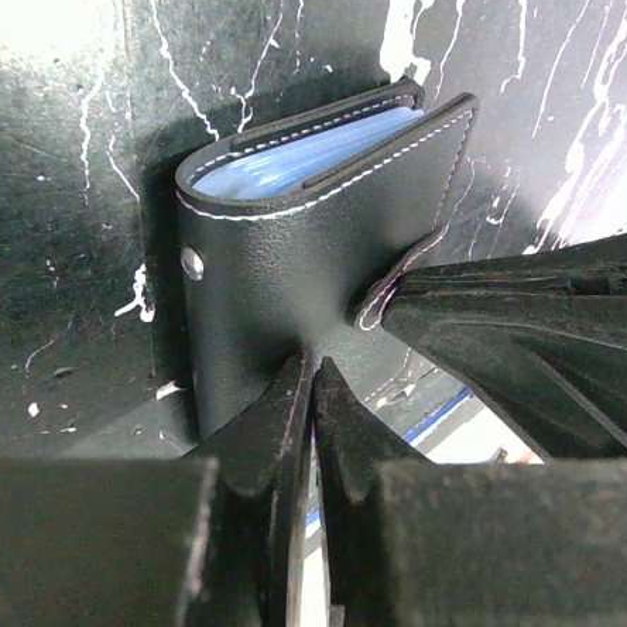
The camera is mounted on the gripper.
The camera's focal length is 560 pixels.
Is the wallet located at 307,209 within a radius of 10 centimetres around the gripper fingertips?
yes
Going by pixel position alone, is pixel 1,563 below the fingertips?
yes
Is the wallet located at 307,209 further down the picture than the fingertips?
no
